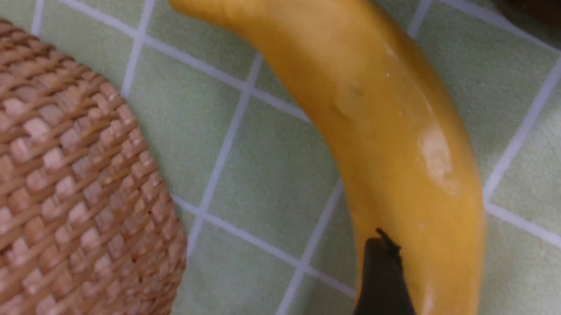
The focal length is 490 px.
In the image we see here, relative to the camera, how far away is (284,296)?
0.160 m

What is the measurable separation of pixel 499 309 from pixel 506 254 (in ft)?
0.055

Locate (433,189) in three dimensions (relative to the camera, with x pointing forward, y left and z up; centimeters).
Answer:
(10.8, -3.4, -0.7)

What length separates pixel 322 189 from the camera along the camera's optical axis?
14.9 cm

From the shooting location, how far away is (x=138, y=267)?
0.147 metres

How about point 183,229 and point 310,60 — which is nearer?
point 310,60

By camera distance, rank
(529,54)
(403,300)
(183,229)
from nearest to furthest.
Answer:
1. (403,300)
2. (529,54)
3. (183,229)

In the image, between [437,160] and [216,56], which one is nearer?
[437,160]

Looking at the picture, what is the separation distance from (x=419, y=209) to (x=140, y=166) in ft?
0.289

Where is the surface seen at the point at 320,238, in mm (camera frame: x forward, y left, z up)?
(152, -13, -26)

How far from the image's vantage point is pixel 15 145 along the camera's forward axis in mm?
127

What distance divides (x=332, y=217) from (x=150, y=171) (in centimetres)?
5.9

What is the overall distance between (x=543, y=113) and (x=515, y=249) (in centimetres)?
3.9

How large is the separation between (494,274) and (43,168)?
12.6 centimetres

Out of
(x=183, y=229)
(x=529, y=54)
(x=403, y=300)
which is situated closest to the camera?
(x=403, y=300)

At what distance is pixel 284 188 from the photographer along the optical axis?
153 mm

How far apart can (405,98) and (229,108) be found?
0.064 metres

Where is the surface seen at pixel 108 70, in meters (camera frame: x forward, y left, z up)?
(0.166, 0.057, 0.029)

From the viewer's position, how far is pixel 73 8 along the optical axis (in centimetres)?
16.6

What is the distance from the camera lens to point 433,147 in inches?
4.24

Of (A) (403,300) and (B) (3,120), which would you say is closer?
(A) (403,300)

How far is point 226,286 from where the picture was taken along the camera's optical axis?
0.545 ft

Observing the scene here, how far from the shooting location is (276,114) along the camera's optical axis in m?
0.150
